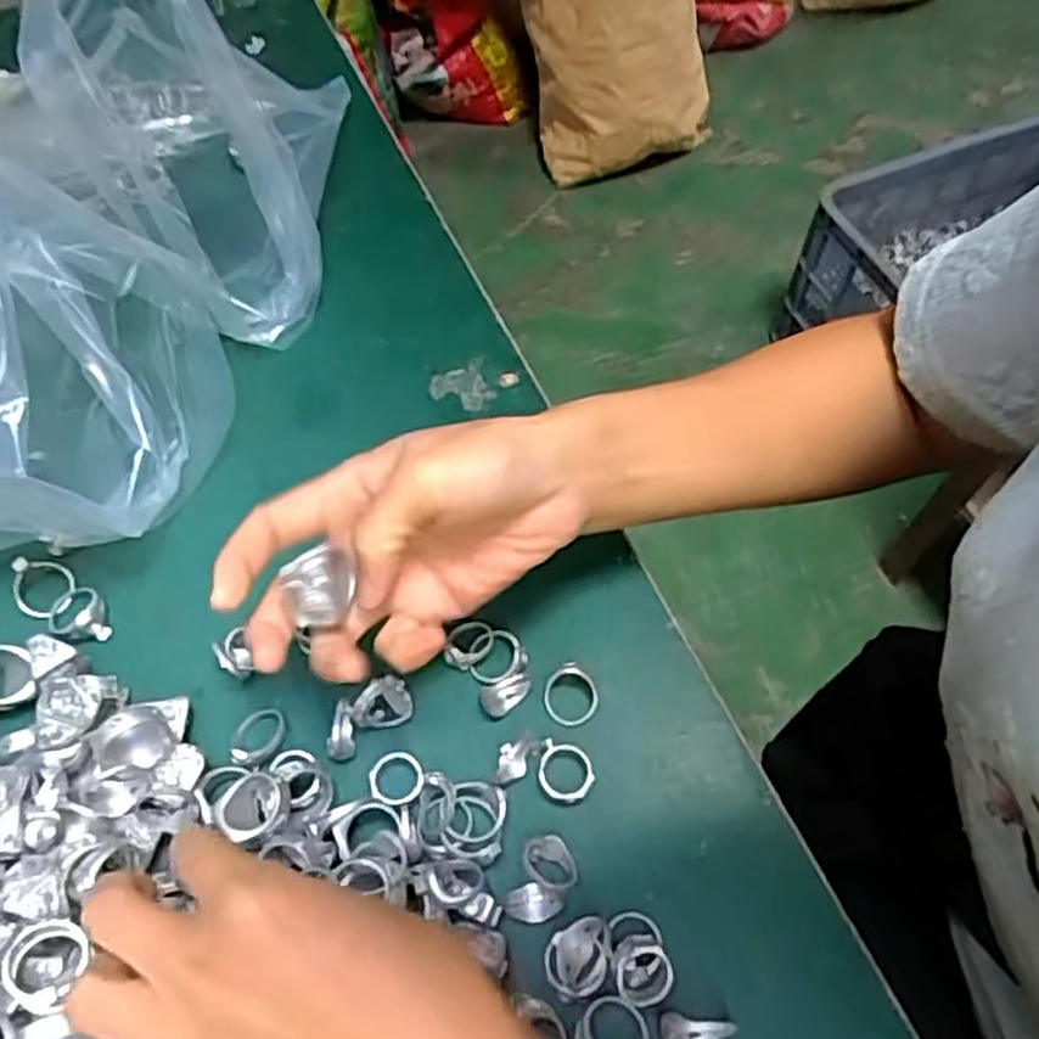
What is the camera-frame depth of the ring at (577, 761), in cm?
34.2
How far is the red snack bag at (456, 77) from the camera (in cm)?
170.8
